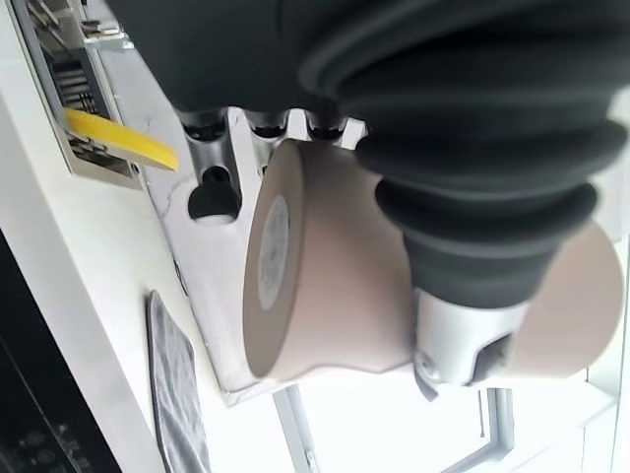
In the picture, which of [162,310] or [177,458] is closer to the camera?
[177,458]

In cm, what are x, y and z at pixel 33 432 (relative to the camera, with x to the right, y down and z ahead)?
(-32.1, 20.0, 33.9)

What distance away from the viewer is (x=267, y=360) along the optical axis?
102 millimetres

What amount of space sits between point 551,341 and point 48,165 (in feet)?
1.368

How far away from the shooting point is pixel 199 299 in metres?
0.887

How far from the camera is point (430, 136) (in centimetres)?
5.3

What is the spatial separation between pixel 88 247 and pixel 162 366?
0.637 ft

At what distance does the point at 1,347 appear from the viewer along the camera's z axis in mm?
317

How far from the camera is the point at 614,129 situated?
5.1cm

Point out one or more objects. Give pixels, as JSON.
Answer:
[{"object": "cup", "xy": [335, 295]}]

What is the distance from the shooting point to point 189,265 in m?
0.865

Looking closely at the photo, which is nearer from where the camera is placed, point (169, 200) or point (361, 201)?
point (361, 201)

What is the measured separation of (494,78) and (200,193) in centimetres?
11.0

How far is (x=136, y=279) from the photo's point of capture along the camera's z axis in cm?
46.7

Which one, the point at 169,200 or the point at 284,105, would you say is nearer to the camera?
the point at 284,105

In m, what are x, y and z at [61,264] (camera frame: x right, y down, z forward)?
(-0.246, 0.011, 0.293)

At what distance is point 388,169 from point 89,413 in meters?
0.450

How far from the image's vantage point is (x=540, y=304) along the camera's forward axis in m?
0.108
